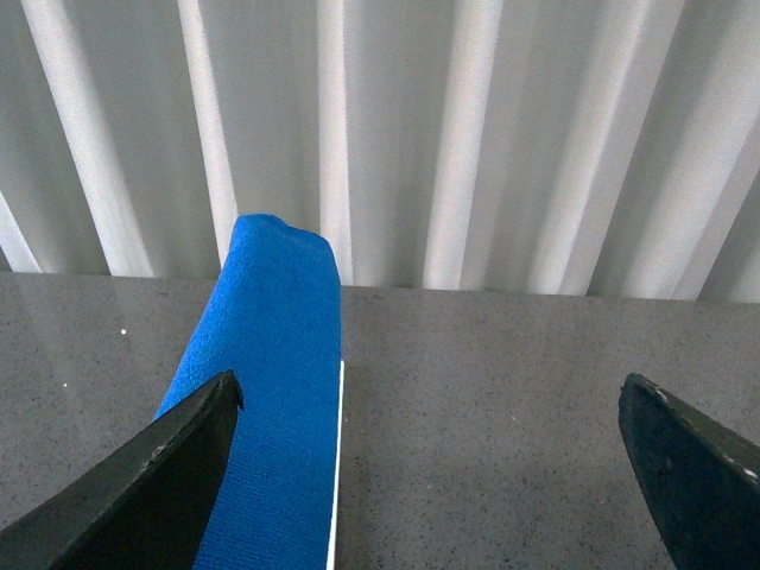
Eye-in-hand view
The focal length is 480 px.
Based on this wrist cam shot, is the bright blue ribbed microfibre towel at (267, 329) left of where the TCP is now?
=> Yes
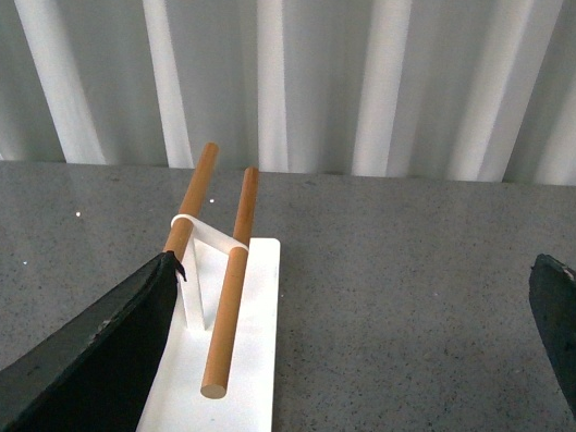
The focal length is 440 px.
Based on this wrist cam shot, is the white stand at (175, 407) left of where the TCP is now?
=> Yes
